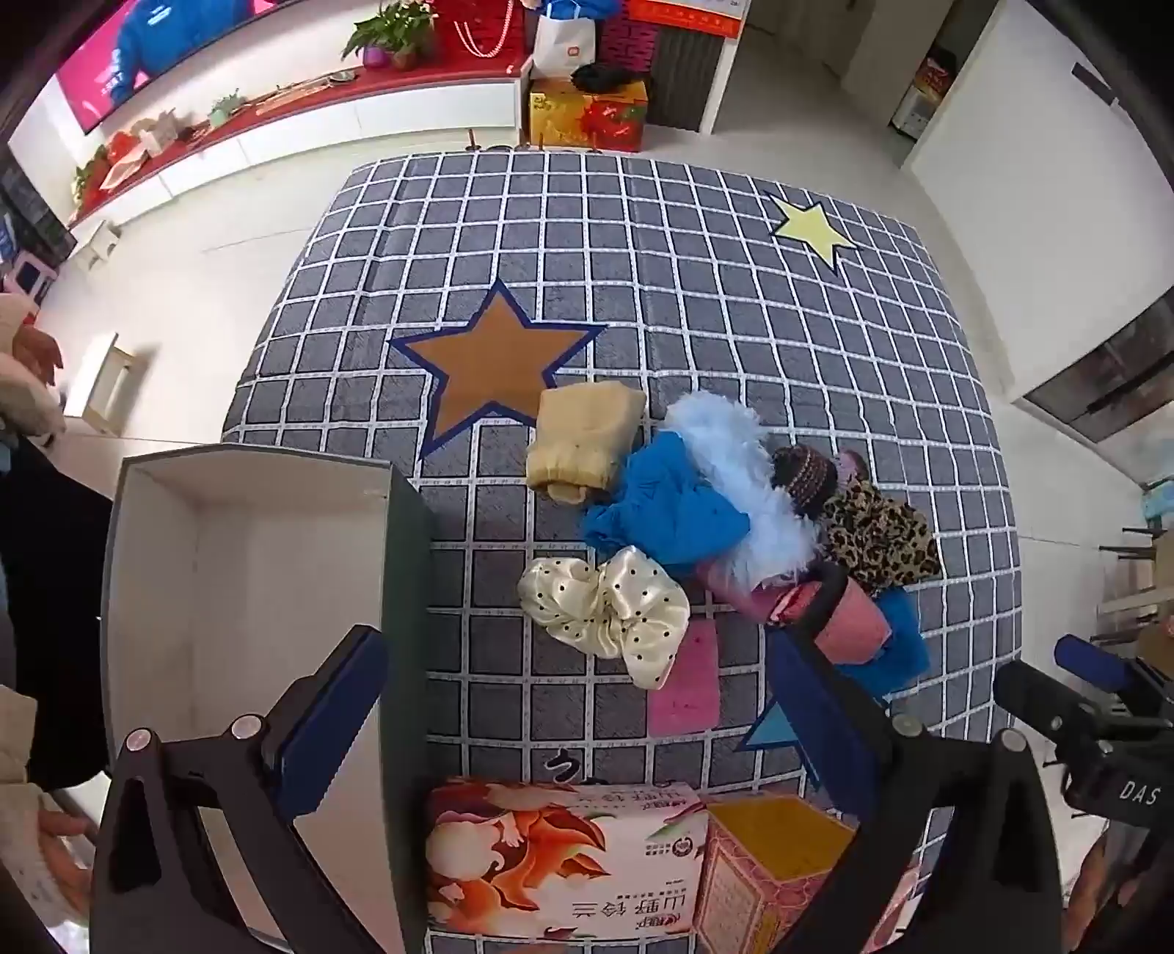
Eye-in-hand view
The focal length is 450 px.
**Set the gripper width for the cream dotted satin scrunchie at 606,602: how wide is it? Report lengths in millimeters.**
87 millimeters

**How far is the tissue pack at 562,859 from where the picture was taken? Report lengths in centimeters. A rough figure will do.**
17 centimeters

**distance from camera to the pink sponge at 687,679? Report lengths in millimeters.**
245 millimeters

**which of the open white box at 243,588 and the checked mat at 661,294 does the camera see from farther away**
the checked mat

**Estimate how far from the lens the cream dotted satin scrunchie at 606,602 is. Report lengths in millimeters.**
226 millimeters

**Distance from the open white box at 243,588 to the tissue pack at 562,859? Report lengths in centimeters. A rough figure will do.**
27 centimeters

